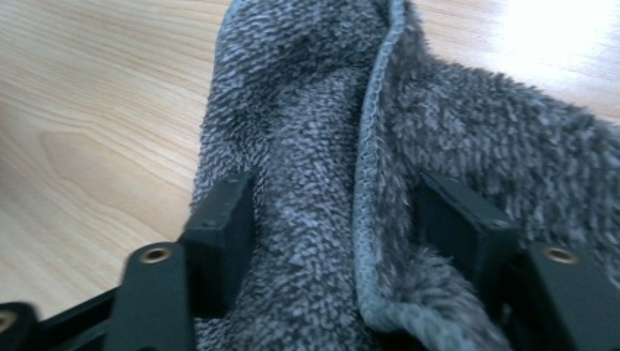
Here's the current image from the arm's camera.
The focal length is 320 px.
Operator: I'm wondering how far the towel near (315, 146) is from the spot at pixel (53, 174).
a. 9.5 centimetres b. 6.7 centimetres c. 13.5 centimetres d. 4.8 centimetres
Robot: c
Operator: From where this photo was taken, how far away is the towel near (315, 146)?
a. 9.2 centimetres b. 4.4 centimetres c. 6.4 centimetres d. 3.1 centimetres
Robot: a
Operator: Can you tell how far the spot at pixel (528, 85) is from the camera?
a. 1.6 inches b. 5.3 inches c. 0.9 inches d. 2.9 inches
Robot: b
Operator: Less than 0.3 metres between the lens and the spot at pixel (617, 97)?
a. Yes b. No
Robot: a
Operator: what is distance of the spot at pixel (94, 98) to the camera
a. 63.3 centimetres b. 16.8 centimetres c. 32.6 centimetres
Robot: b
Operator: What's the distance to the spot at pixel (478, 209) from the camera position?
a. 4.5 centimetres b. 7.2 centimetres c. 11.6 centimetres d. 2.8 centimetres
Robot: b
